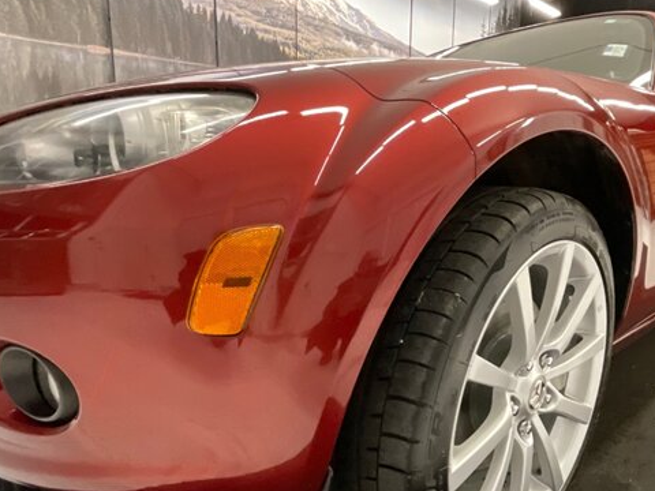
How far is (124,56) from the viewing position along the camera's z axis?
164 inches

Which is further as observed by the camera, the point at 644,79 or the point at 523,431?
the point at 644,79

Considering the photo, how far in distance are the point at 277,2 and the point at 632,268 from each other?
4.93 m

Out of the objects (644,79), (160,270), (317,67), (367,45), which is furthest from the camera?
(367,45)

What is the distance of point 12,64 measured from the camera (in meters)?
3.69

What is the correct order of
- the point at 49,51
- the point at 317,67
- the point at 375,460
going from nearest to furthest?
1. the point at 375,460
2. the point at 317,67
3. the point at 49,51

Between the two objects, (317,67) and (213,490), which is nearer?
(213,490)

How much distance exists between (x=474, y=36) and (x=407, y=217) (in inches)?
319

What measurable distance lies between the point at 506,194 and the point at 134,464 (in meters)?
0.61

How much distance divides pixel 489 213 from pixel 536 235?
0.27 ft

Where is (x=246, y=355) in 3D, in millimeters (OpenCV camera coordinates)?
(-84, 114, 529)

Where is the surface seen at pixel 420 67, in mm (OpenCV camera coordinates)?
(136, -256, 737)

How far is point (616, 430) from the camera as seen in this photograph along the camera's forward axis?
45.4 inches

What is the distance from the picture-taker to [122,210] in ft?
1.75

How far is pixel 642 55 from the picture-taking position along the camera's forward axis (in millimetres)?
1374

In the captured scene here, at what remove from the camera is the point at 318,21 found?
219 inches

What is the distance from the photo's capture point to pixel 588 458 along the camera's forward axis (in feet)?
3.45

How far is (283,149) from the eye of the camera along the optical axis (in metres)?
0.55

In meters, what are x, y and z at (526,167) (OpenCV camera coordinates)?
(0.37, -0.14, 0.93)

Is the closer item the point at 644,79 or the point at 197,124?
the point at 197,124

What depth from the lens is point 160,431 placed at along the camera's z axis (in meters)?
0.56

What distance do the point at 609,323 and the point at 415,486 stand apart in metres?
0.52

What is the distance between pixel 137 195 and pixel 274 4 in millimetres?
5133
